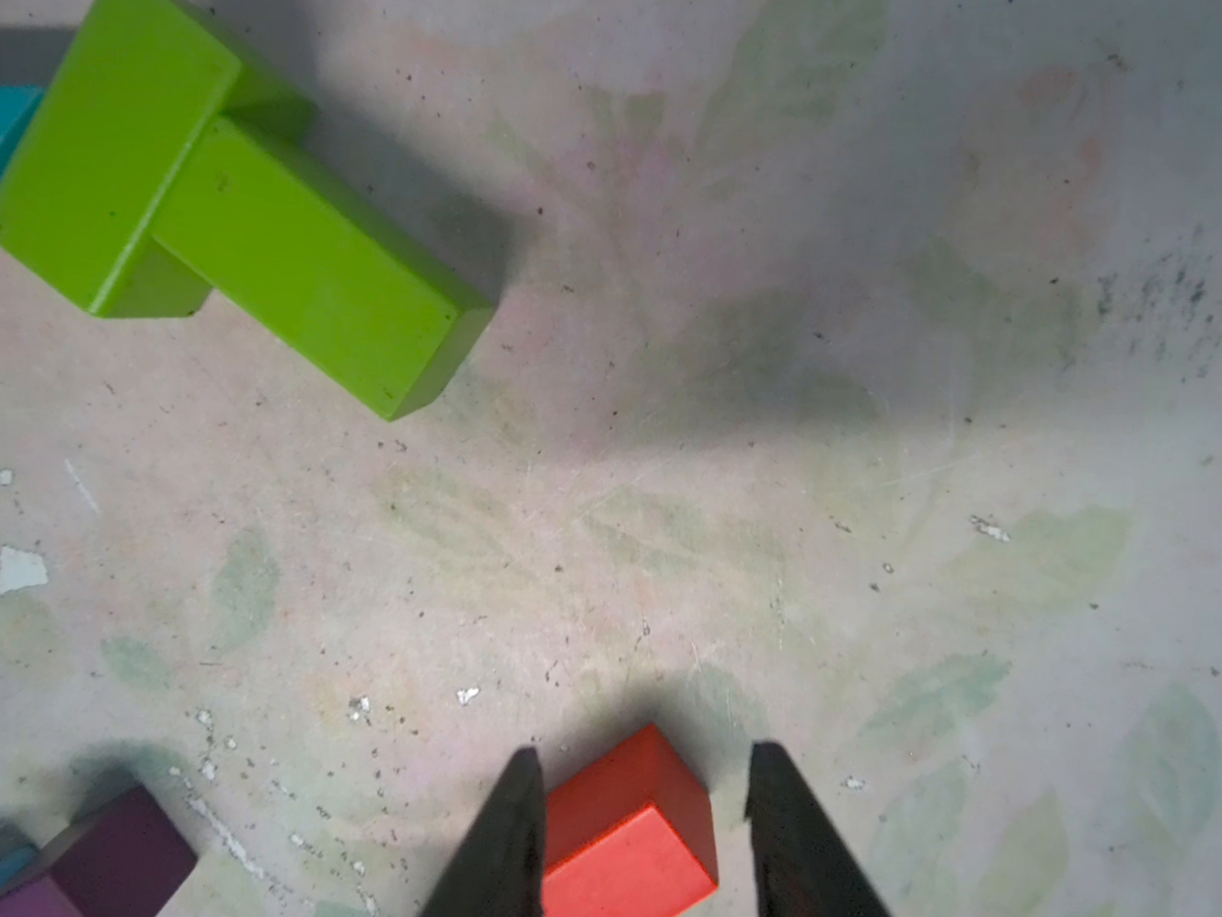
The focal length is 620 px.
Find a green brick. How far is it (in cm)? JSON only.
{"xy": [156, 68], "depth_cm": 12.5}
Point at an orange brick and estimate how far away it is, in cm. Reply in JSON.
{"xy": [628, 817], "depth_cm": 15.3}
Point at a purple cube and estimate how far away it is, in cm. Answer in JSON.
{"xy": [107, 874], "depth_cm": 16.8}
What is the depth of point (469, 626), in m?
0.175
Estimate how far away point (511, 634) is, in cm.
17.5
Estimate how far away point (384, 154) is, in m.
0.155
